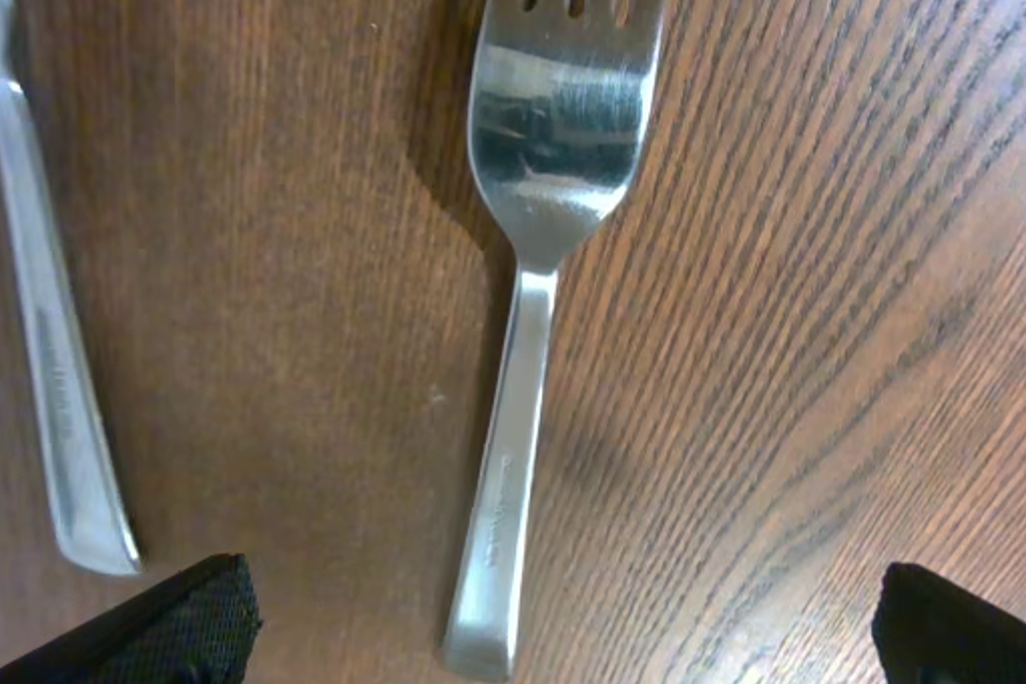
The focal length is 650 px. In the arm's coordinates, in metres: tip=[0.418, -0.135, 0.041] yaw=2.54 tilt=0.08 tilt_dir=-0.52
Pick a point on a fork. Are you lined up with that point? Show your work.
Fork: at (525, 295)
Spot straight below the gripper: (578, 422)
Offset right in the image: about -0.010 m
Offset up in the image: about 0.029 m
Image right, in the arm's axes = (cos(yaw), sin(yaw)) = (cos(2.54), sin(2.54)) = (-0.824, 0.566)
Image up, in the arm's axes = (-sin(yaw), cos(yaw)) = (-0.566, -0.824)
Move = offset right * image right + offset up * image up = -0.010 * (-0.824, 0.566) + 0.029 * (-0.566, -0.824) = (-0.008, -0.030) m
Target = tip + move = (0.418, -0.135) + (-0.008, -0.030) = (0.410, -0.165) m
Distance to move = sqrt((-0.008)^2 + (-0.030)^2) = 0.031 m
Lined up (within 0.02 m)? 0.031 >= 0.02, so no
